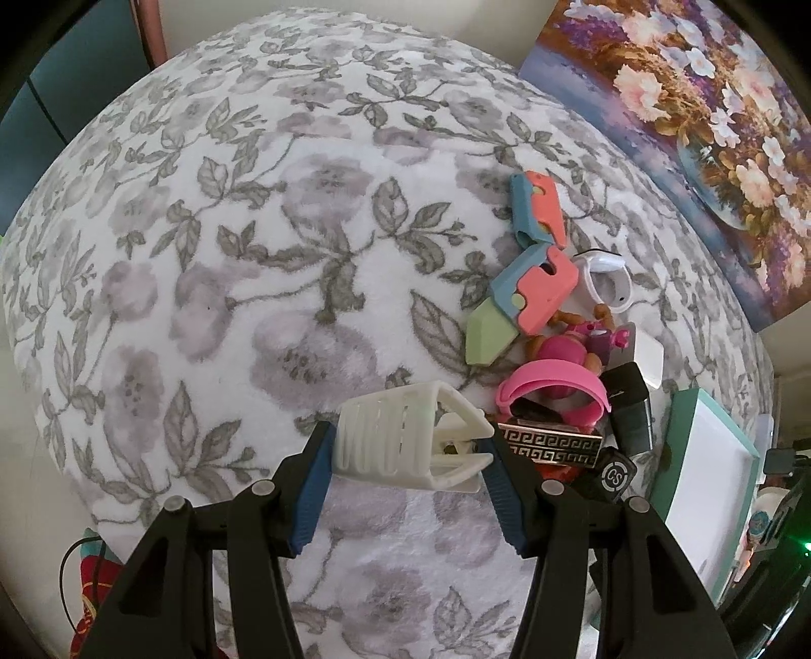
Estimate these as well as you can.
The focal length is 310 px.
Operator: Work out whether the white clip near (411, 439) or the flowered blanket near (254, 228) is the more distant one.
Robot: flowered blanket
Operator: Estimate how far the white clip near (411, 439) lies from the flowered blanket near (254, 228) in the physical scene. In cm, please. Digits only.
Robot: 17.3
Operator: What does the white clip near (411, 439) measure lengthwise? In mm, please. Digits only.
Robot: 50
